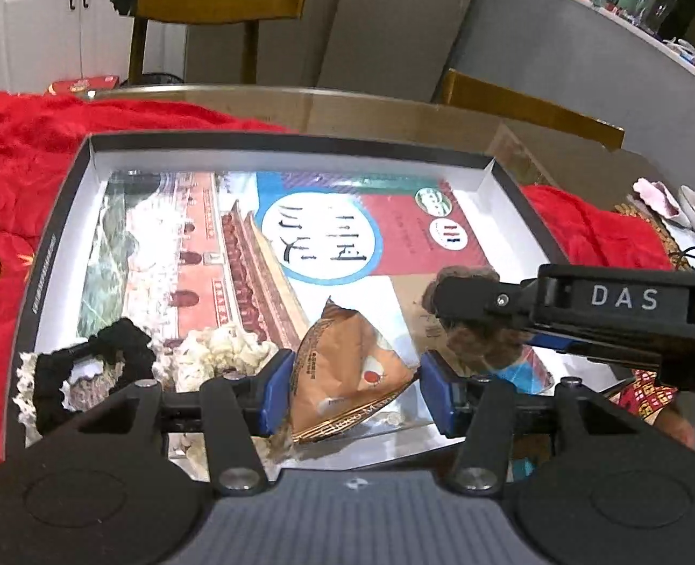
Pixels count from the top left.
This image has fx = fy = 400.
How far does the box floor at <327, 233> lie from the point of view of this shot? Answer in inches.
10

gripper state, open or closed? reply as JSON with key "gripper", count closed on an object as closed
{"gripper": "closed"}

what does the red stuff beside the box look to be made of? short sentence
It looks like soft fabric.

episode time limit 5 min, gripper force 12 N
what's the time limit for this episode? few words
5 min

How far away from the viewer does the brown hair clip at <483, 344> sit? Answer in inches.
7

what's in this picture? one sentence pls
A gripper holds a small brown packet over a shallow black-rimmed box containing a colourful printed cover and fluffy scrunchie-like items, on a table with red cloth around it.

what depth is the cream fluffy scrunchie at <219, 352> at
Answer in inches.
7

